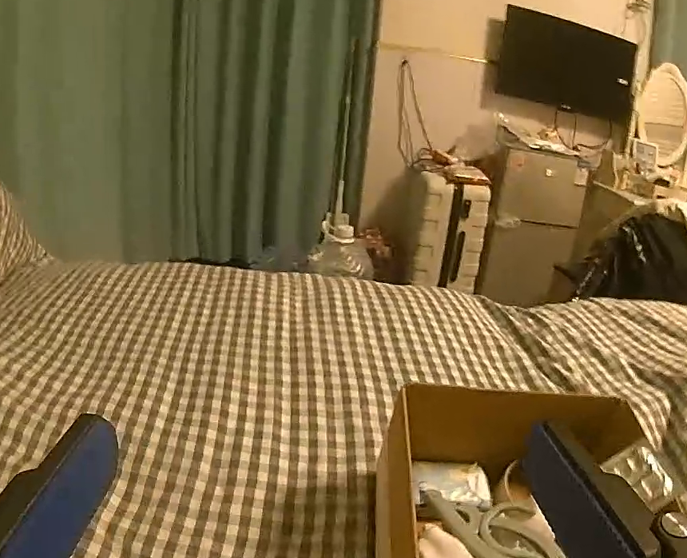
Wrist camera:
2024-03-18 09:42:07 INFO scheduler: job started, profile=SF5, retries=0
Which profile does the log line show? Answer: The log line shows the profile SF5.
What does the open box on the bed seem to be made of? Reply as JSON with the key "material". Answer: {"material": "cardboard"}
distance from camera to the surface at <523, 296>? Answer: 2.05 meters
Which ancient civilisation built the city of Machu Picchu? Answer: Machu Picchu was built by the Inca civilisation.
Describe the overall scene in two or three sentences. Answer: This is a bedroom seen from over a bed with a checkered cover, where an open box of assorted items sits between and beside two dark blue gripper fingers. Behind the bed are green curtains, a pale suitcase and a small fridge. A flat black television hangs on the wall near an oval mirror.
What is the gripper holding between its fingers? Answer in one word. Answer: Nothing
